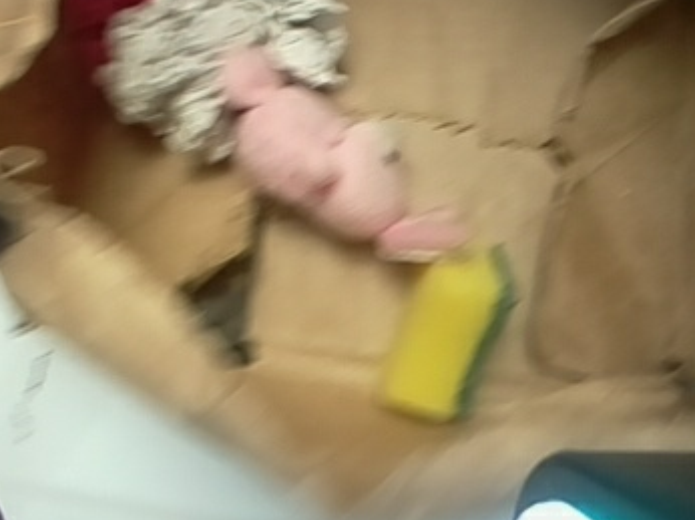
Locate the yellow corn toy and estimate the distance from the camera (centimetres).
The camera can't see the yellow corn toy from here.

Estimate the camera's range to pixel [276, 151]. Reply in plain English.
Close to 21.6 centimetres.

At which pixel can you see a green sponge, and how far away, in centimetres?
[448, 338], 21.6 centimetres

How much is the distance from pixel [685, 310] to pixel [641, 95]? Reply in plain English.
I'd say 8.1 centimetres.

